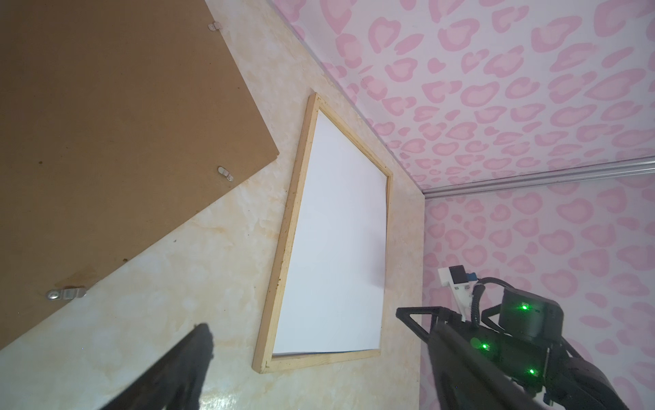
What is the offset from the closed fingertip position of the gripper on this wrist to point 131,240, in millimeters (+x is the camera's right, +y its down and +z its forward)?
(-185, -18, 133)

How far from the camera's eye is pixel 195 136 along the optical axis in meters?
0.280

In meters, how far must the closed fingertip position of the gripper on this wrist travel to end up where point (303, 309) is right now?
0.316

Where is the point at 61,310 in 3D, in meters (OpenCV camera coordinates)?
(-0.214, 0.082, 0.190)

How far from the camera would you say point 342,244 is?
0.482 meters

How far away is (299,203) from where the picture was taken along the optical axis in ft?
1.254

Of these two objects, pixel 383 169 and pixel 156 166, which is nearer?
pixel 156 166

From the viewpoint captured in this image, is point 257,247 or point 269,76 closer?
point 257,247

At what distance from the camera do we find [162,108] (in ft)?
0.840

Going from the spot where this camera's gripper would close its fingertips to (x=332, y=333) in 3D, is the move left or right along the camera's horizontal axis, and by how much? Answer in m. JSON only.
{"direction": "right", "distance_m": 0.026}

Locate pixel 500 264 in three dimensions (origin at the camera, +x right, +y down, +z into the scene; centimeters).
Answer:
(58.8, 18.1, 73.7)

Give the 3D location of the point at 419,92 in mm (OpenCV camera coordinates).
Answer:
(240, -250, 545)

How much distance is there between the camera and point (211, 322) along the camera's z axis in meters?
0.277

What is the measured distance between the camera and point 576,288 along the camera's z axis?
62.0cm

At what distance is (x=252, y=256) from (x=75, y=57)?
0.855ft

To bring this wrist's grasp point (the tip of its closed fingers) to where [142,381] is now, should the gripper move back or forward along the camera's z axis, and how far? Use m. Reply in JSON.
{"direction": "back", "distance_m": 0.029}

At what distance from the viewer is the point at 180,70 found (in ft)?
0.899

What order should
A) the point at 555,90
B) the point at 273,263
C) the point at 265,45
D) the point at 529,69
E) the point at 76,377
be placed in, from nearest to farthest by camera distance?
1. the point at 76,377
2. the point at 273,263
3. the point at 265,45
4. the point at 529,69
5. the point at 555,90

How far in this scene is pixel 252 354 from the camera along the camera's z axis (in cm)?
31.1

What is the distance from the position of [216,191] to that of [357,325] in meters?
0.394

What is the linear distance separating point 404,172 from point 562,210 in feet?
1.521

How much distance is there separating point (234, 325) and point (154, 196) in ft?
0.577

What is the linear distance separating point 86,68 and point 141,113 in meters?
0.050

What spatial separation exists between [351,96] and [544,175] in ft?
2.166

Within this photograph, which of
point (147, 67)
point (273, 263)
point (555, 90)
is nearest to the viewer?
point (147, 67)

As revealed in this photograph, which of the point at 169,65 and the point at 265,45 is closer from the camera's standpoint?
the point at 169,65

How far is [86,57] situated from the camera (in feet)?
0.698
